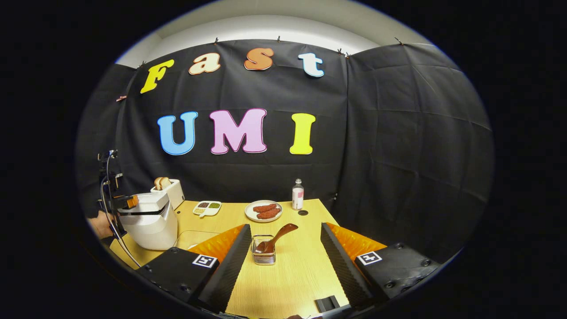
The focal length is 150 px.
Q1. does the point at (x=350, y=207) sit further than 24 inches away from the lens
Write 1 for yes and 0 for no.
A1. 1

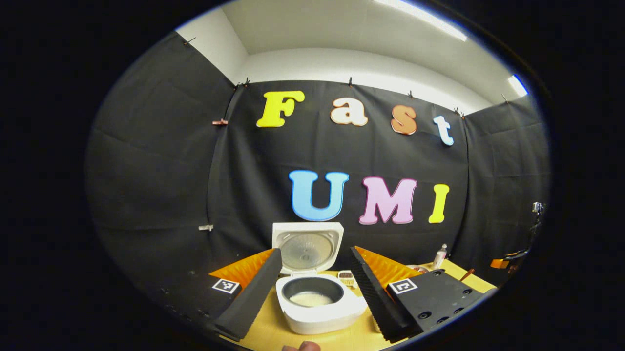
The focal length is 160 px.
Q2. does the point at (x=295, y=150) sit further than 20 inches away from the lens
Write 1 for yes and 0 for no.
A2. 1

